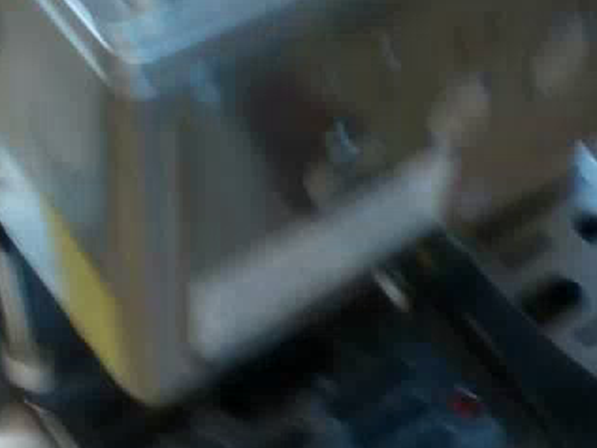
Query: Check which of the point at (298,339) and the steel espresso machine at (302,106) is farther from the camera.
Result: Out of the point at (298,339) and the steel espresso machine at (302,106), the one further from the camera is the point at (298,339).
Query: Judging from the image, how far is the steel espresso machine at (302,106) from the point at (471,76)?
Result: Measured point to point, the steel espresso machine at (302,106) and the point at (471,76) are 0.047 meters apart.
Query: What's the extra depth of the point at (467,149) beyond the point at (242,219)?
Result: Relative to the point at (242,219), the point at (467,149) is further back by 0.039 meters.
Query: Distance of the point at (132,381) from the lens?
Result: The image puts the point at (132,381) at a depth of 0.244 meters.
